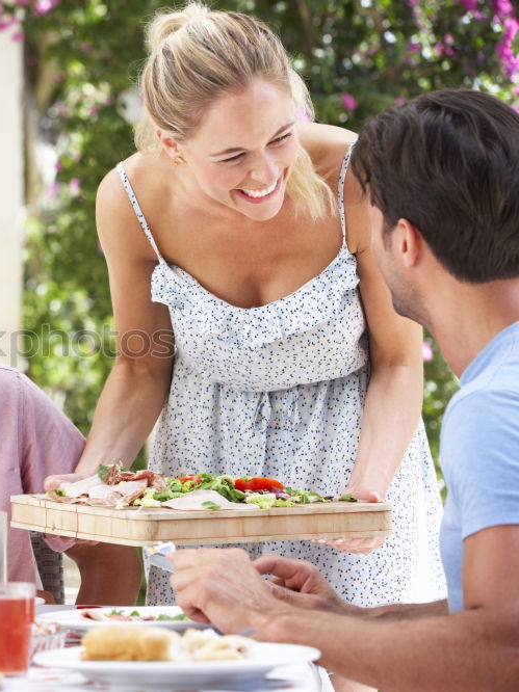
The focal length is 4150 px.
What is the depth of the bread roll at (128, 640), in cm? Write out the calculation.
Endpoints: (81, 642), (174, 642)
Real size ≈ 9.3 cm
Size in the image = 174 - 81 = 93 px
Distance from the camera = focal length * real size / size in the image = 4150 * 9.3 / 93 = 415.0 cm
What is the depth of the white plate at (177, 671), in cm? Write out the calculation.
Endpoints: (35, 664), (318, 658)
Real size ≈ 27.9 cm
Size in the image = sqrt((318 - 35)^2 + (664 - 658)^2) = 283 px
Distance from the camera = focal length * real size / size in the image = 4150 * 27.9 / 283 = 409.1 cm
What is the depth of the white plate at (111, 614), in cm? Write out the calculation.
Endpoints: (40, 620), (187, 617)
Real size ≈ 15.9 cm
Size in the image = sqrt((187 - 40)^2 + (620 - 617)^2) = 147 px
Distance from the camera = focal length * real size / size in the image = 4150 * 15.9 / 147 = 448.9 cm
